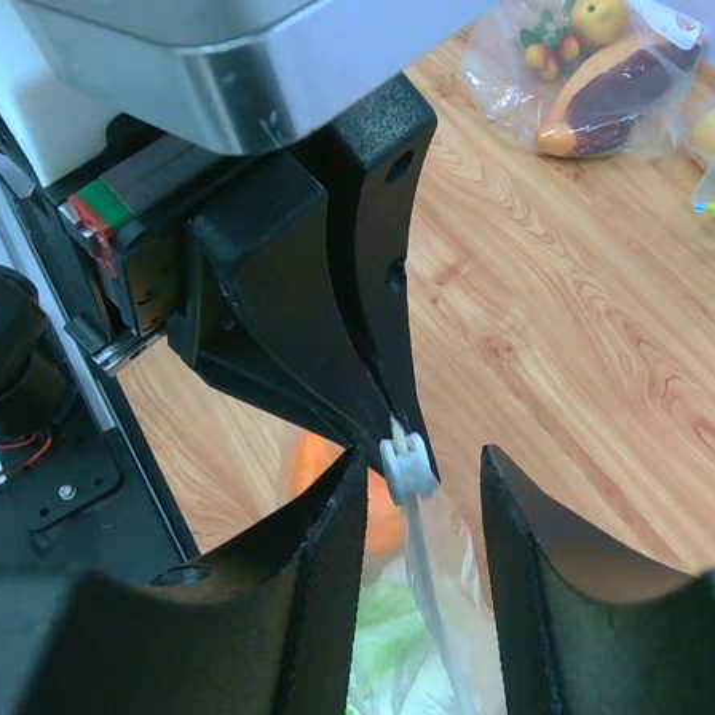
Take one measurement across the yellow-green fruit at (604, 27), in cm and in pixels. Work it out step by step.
Actual span ≈ 6.2 cm
Endpoints: (568, 27), (626, 27)
Apparent span = 626 - 568 = 58 px
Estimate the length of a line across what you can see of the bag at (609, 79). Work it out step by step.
Actual span ≈ 24.8 cm
Endpoints: (465, 79), (693, 79)
Apparent span = 693 - 465 = 228 px
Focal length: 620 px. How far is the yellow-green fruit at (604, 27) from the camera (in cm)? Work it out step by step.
Depth = focal length × actual span / apparent span = 620 × 6.2 / 58 = 66.3 cm
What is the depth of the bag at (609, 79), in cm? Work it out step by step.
Depth = focal length × actual span / apparent span = 620 × 24.8 / 228 = 67.4 cm
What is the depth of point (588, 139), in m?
0.595
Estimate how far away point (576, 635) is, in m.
0.060
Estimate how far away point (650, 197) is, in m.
0.594
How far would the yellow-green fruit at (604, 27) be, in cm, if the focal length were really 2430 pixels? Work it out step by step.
Depth = focal length × actual span / apparent span = 2430 × 6.2 / 58 = 259.8 cm
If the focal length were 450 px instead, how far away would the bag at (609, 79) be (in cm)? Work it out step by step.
Depth = focal length × actual span / apparent span = 450 × 24.8 / 228 = 48.9 cm
